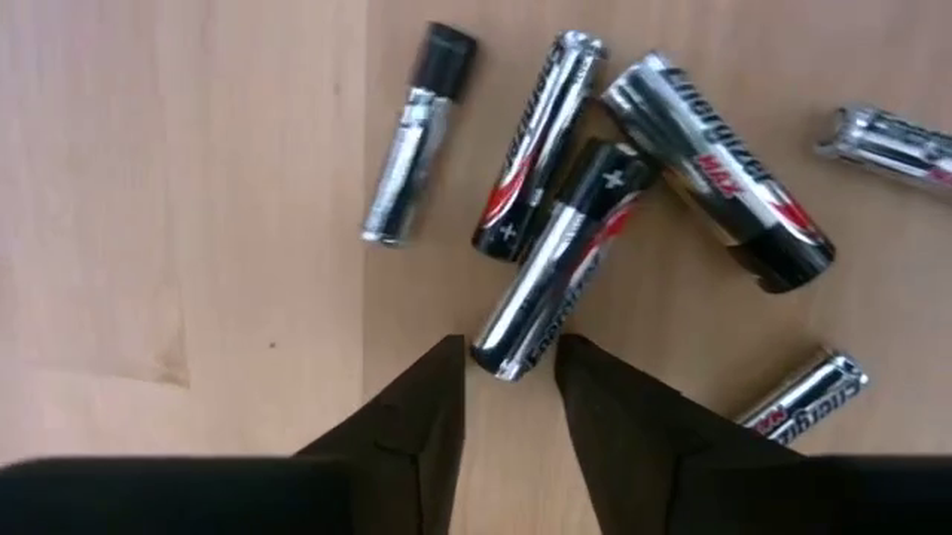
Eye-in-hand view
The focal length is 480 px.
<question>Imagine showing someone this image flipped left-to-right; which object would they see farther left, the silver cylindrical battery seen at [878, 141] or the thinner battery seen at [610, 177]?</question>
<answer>the silver cylindrical battery</answer>
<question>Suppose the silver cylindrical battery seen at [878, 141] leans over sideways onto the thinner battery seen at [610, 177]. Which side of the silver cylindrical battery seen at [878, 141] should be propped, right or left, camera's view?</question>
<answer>left</answer>
